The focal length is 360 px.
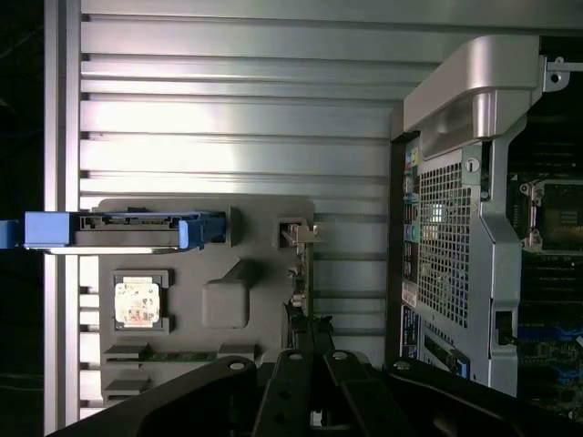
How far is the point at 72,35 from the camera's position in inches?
14.45

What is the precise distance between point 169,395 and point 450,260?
0.735 ft

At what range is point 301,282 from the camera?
0.30 meters

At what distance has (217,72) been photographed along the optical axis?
366mm

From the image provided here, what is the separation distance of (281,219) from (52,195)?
24.4cm

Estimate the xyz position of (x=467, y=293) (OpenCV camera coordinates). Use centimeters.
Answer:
(11.5, 4.6, 23.1)

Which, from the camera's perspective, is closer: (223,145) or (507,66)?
(507,66)

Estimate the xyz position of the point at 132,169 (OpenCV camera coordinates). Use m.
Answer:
(-0.163, -0.055, 0.368)

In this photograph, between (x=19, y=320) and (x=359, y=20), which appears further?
(x=19, y=320)

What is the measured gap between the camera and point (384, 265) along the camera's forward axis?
373mm

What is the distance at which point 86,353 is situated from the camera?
37.2cm

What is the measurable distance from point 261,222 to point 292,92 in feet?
0.45

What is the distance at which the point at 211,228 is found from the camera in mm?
269

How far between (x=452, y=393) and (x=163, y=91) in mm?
371

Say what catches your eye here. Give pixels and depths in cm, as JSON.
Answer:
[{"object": "card", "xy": [301, 281], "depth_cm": 29.8}]

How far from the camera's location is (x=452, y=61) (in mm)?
226

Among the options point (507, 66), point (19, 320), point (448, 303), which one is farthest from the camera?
point (19, 320)

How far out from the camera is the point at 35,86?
1193 millimetres
